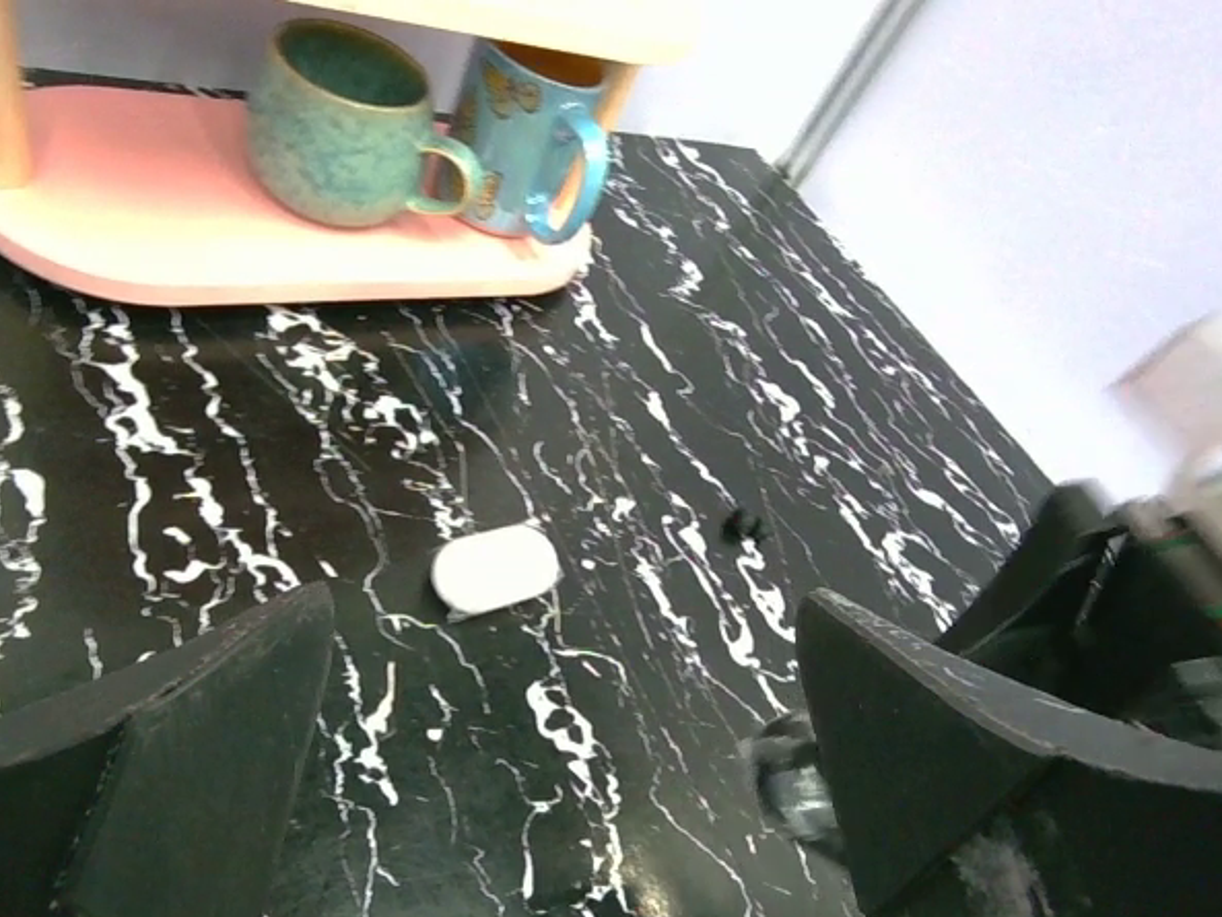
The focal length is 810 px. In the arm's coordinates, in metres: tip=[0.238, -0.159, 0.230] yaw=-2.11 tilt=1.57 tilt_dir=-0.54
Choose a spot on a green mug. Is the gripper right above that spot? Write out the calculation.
Green mug: pixel (343, 132)
Going straight down, the gripper lands at: (347, 896)
Offset right in the picture ≈ -0.088 m
Offset up in the picture ≈ 0.353 m
Picture right, in the arm's axes = (cos(yaw), sin(yaw)) = (cos(-2.11), sin(-2.11)) = (-0.513, -0.858)
Picture up, in the arm's axes = (-sin(yaw), cos(yaw)) = (0.858, -0.513)
Move = offset right · picture right + offset up · picture up = -0.088 · (-0.513, -0.858) + 0.353 · (0.858, -0.513) = (0.348, -0.106) m
New position = tip + move = (0.238, -0.159) + (0.348, -0.106) = (0.586, -0.265) m
Length of the move = √(0.348² + (-0.106)²) = 0.364 m
Lined up (within 0.02 m)? 0.364 ≥ 0.02, so no
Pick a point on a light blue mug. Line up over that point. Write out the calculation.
Light blue mug: pixel (530, 97)
Going straight down, the gripper lands at: (347, 896)
Offset right in the picture ≈ 0.007 m
Offset up in the picture ≈ 0.411 m
Picture right, in the arm's axes = (cos(yaw), sin(yaw)) = (cos(-2.11), sin(-2.11)) = (-0.513, -0.858)
Picture up, in the arm's axes = (-sin(yaw), cos(yaw)) = (0.858, -0.513)
Move = offset right · picture right + offset up · picture up = 0.007 · (-0.513, -0.858) + 0.411 · (0.858, -0.513) = (0.349, -0.217) m
New position = tip + move = (0.238, -0.159) + (0.349, -0.217) = (0.587, -0.376) m
Length of the move = √(0.349² + (-0.217)²) = 0.411 m
Lined up before the move (within 0.02 m)? 0.411 ≥ 0.02, so no
